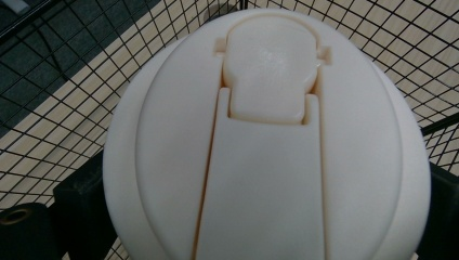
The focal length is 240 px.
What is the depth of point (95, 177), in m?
0.07
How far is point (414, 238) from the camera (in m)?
0.06
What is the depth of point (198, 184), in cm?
5.5
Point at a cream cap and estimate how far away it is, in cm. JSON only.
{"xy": [271, 151], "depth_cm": 5.7}
